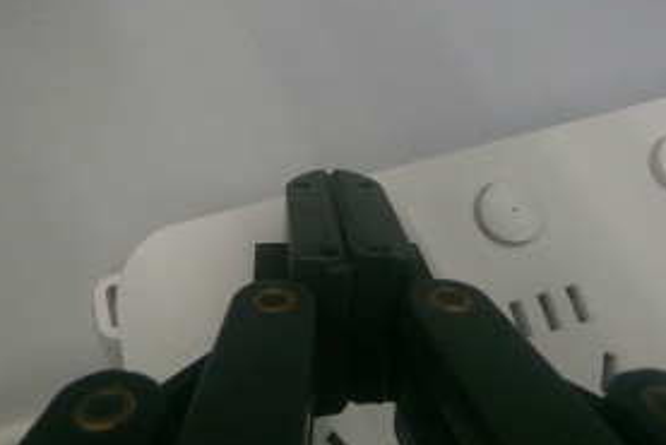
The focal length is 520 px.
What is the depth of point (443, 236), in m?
0.115
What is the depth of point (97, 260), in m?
0.147
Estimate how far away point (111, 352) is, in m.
0.140
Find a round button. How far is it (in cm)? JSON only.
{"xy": [510, 212], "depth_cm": 11.5}
